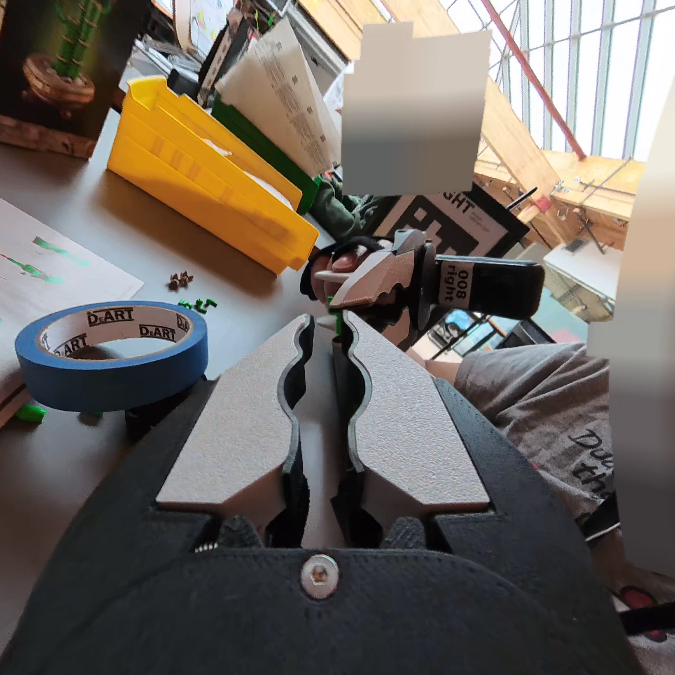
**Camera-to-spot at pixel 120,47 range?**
34.3cm

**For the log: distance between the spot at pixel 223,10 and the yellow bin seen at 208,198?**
117.1cm

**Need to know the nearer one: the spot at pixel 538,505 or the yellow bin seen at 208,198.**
the spot at pixel 538,505

